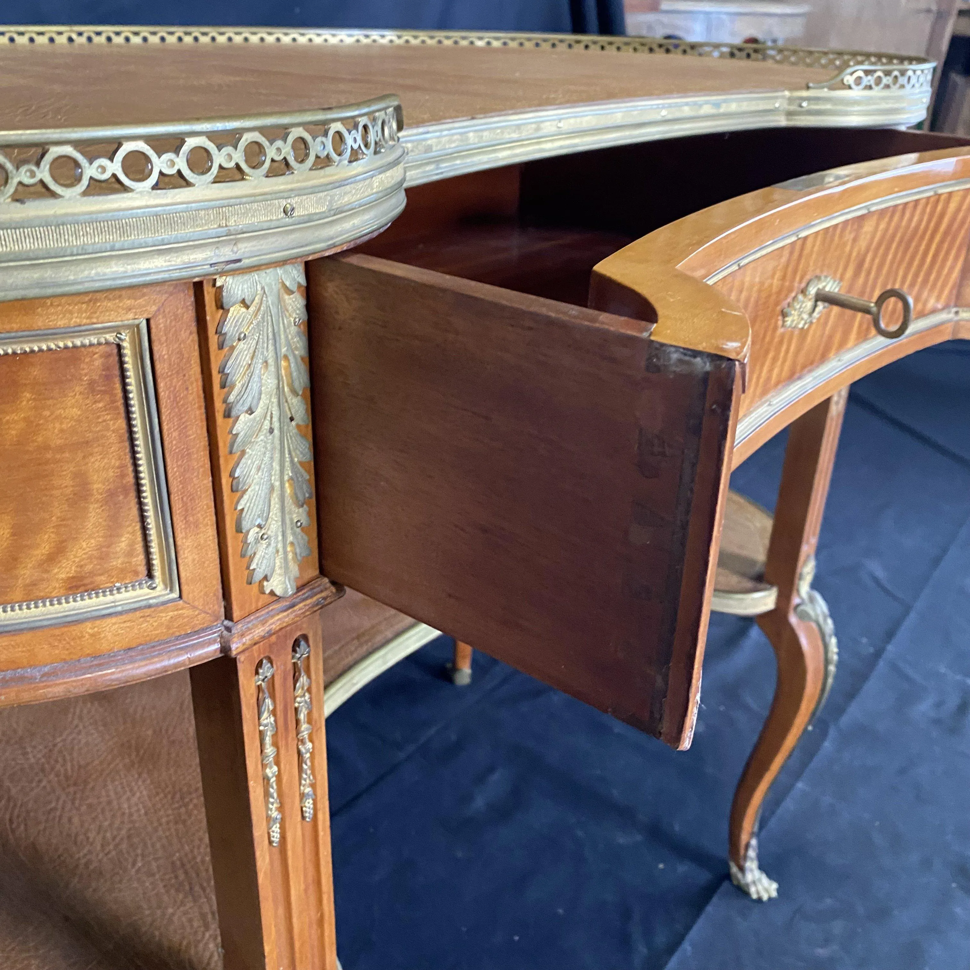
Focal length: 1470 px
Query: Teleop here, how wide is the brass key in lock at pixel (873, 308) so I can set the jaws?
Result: ~0.024m
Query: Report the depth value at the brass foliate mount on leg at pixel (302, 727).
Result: ~0.765m
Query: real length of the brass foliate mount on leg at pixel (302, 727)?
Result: ~0.094m
